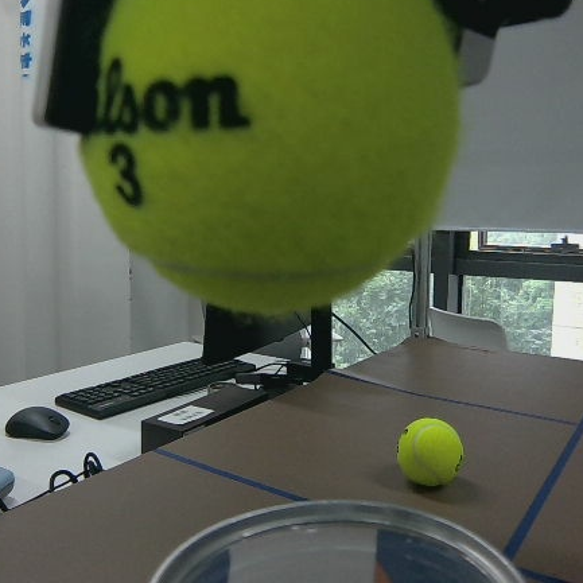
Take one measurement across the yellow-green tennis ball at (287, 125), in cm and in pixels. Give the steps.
Actual size ≈ 5.5 cm
Endpoints: (96, 125), (457, 125)
Apparent size = 457 - 96 = 361 px
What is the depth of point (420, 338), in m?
1.366
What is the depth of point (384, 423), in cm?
83.2
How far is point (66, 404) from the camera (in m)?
1.180
